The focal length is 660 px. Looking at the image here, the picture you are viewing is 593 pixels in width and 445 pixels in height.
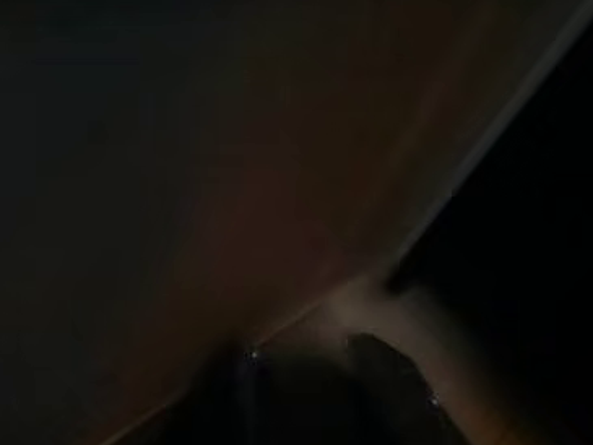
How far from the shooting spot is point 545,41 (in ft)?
2.795

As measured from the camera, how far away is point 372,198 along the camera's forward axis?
681mm

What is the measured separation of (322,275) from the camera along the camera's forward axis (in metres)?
0.738

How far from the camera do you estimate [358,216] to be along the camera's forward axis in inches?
25.20

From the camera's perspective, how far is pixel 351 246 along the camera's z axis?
786 millimetres

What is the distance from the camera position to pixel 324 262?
61.2 centimetres

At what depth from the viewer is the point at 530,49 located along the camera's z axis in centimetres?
84.7

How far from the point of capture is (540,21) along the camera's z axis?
2.810 feet

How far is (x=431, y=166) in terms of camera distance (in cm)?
85.6
